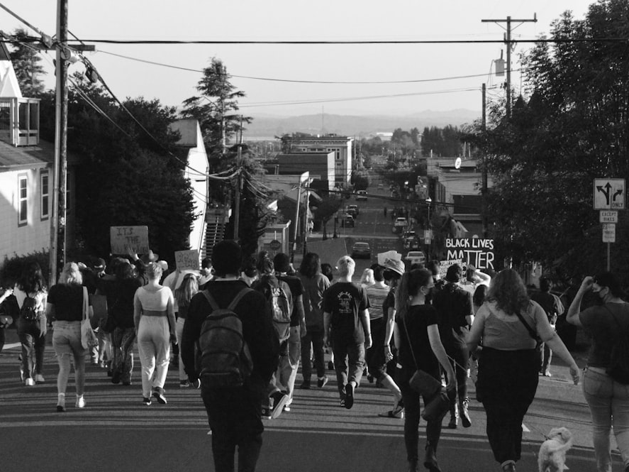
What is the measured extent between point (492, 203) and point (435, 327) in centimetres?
2287

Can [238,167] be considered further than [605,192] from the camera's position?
Yes

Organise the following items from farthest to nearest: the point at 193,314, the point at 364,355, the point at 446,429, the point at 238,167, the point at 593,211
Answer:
1. the point at 238,167
2. the point at 593,211
3. the point at 364,355
4. the point at 446,429
5. the point at 193,314

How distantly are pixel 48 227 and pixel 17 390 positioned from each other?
20131 mm

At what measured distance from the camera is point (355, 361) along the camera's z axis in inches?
430

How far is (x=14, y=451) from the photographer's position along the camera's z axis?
8.42 m

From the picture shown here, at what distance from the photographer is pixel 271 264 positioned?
36.3 ft

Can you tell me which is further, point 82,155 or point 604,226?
point 82,155

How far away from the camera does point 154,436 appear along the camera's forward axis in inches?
358

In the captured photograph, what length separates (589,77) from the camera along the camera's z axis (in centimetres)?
2675

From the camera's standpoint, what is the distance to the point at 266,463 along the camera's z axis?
8.04 metres

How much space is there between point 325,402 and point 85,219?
89.2 ft

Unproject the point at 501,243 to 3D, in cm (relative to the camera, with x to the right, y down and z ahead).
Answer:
(639, 27, 3042)

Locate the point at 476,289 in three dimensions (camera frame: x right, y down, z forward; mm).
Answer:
(2077, 689, 11367)

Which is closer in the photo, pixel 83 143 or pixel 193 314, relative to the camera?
pixel 193 314

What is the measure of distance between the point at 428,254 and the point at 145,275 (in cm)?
6358

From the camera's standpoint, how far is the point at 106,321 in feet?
39.5

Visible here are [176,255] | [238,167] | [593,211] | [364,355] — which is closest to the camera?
[364,355]

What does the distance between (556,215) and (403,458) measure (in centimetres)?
2121

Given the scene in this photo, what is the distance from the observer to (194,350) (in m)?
5.77

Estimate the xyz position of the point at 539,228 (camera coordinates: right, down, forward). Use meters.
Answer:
(7.21, -0.25, 28.49)

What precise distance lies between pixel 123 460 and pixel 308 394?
4235 mm

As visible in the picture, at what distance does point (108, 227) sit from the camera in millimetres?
36001
